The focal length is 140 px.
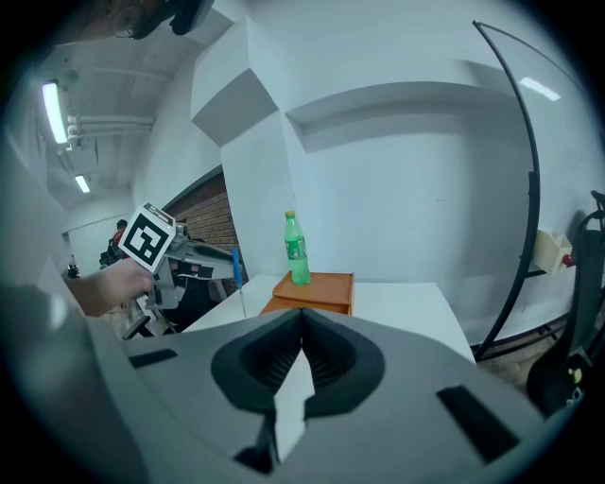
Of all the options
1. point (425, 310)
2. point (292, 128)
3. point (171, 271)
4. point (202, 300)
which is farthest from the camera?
point (202, 300)

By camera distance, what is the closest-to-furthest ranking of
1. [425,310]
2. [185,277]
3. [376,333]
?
[376,333]
[185,277]
[425,310]

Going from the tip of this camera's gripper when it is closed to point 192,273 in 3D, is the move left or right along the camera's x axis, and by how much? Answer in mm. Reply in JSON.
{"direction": "left", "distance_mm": 161}

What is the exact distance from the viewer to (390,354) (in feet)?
0.156

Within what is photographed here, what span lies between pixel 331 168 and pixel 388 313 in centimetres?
61.3

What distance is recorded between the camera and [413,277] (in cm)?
59.1

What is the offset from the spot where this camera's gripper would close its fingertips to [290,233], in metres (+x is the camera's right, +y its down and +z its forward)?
(-0.030, -0.072, 0.305)

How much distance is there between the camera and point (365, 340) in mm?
61

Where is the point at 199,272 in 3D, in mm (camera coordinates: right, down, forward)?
(-157, 51, 186)

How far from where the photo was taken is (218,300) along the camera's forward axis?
1330 millimetres

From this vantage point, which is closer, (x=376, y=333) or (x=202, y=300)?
(x=376, y=333)

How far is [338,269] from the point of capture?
748mm

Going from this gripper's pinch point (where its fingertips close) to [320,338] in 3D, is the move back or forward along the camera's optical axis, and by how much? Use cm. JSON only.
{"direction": "back", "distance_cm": 2.6}

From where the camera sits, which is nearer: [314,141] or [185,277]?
[185,277]

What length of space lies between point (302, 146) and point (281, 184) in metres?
0.237

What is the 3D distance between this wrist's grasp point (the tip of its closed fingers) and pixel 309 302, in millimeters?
313

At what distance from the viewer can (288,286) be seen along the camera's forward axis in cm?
45.2

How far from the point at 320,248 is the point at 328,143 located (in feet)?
1.711

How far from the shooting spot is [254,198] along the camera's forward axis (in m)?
0.613

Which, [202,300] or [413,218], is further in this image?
[202,300]

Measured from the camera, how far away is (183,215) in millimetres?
1321

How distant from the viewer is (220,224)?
1077 mm

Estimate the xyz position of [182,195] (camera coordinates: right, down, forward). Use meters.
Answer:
(-1.182, -0.435, 1.120)

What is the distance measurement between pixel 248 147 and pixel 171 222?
549 mm

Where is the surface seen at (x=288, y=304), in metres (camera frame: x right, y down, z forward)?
(-0.045, 0.204, 0.418)

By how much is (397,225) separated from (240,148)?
2.629 feet

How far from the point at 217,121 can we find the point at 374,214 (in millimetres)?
839
